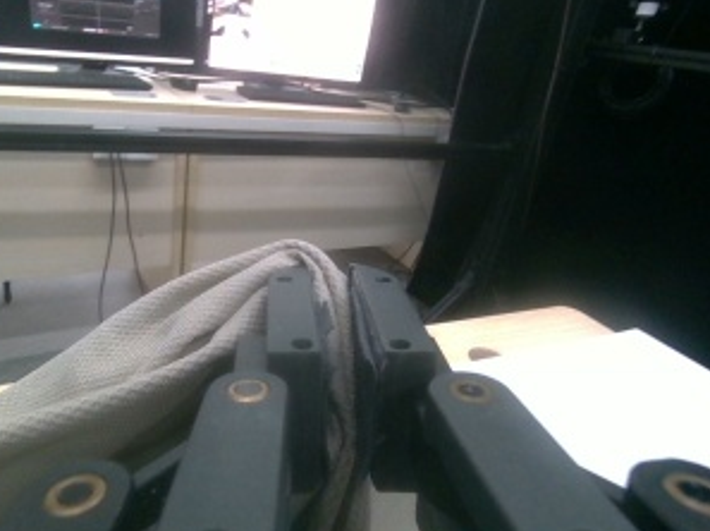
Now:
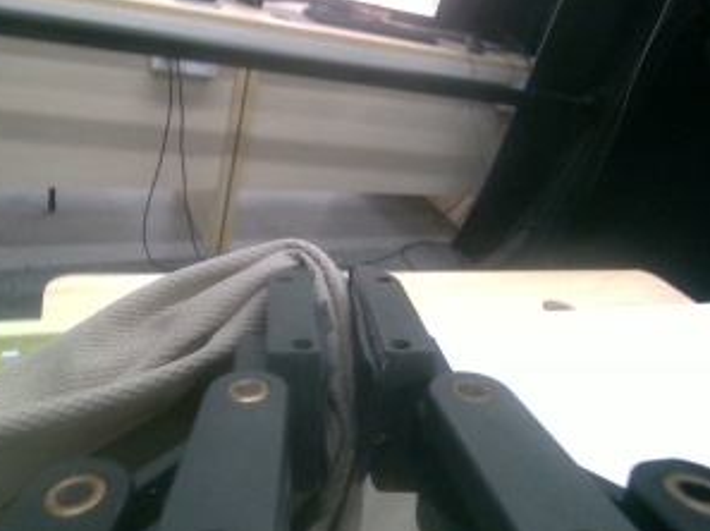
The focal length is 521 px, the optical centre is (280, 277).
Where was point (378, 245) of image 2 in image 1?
hidden
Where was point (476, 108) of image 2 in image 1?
[409, 162]
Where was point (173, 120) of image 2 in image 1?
[118, 204]
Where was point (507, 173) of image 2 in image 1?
[446, 218]
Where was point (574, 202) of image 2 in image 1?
[511, 239]
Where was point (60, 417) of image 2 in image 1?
moved
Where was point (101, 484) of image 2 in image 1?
on the gripper
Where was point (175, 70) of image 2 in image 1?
[116, 157]
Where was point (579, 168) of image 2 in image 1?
[510, 208]
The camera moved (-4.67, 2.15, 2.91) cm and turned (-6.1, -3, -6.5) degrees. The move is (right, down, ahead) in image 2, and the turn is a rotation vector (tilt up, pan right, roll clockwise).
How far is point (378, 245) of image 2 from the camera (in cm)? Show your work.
In image 1: hidden, so can't triangulate
Depth by eye ≈ 202.1 cm
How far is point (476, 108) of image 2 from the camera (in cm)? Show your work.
In image 1: (409, 162)
Lens distortion: small
Without the rotation = (409, 162) rotated by (6.1, 3, 6.5) degrees = (459, 118)
Shift in x = 459 − 476 = -17 px
Pixels from centre = 459 − 280 = 179 px
Depth = (focal length × move right − pixels from centre × move ahead) ÷ shift = (521 × (-4.67) − 179 × 2.91) ÷ (-17) = (-2433.07 − 520.89) ÷ (-17) = -2953.96 ÷ (-17) = 173.8 cm
